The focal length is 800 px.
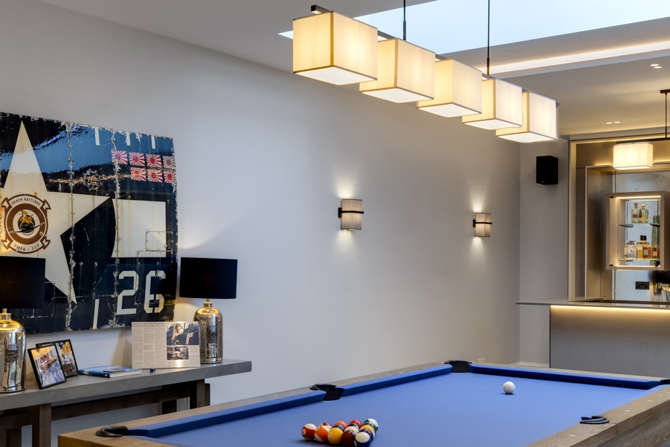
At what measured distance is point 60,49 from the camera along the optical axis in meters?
4.54

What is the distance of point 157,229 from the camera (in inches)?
193

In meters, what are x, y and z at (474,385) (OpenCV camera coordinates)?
(0.63, 0.73, 3.58)

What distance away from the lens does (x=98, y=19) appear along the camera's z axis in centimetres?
473

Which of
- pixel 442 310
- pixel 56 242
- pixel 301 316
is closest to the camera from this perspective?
pixel 56 242

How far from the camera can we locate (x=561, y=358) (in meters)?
6.02

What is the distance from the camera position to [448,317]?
24.4ft

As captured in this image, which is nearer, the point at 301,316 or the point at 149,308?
the point at 149,308

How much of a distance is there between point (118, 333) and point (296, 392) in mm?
1921

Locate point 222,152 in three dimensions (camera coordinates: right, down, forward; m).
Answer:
(-0.73, -0.46, 5.37)

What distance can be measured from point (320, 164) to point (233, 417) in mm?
3528

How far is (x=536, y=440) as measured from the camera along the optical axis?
242 centimetres

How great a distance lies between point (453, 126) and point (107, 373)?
4.33 metres

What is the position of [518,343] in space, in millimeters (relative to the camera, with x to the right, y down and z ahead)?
(1993, 1306, 8567)

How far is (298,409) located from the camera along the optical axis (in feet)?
9.78

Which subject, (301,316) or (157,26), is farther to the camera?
(301,316)

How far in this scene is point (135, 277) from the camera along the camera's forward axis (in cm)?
478

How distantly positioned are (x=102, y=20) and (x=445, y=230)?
12.4 feet

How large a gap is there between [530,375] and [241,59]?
9.78 ft

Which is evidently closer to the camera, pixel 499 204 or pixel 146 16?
pixel 146 16

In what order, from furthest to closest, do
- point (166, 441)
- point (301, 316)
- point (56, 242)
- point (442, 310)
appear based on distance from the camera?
point (442, 310), point (301, 316), point (56, 242), point (166, 441)

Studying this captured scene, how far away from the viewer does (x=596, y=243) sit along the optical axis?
828 centimetres

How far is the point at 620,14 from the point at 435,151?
2722 mm
